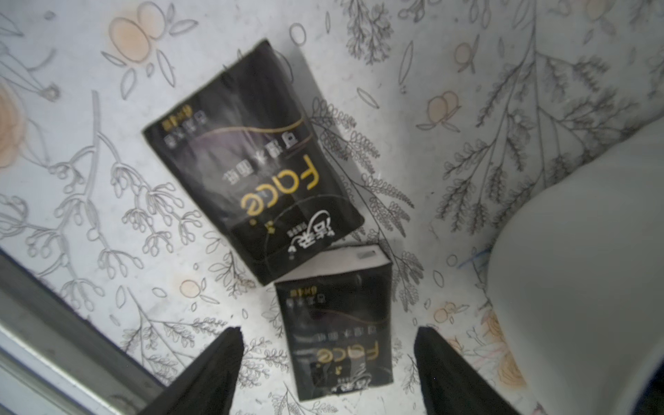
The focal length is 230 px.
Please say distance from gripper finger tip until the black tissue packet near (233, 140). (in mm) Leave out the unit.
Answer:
79
